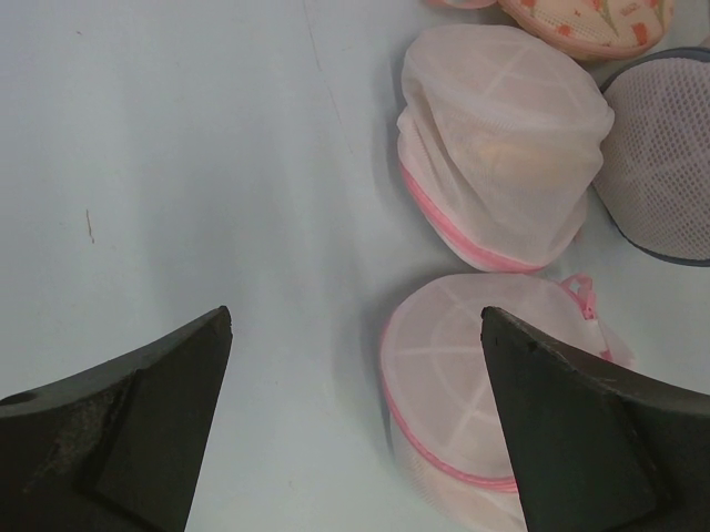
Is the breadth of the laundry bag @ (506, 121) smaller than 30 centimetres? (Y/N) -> Y.
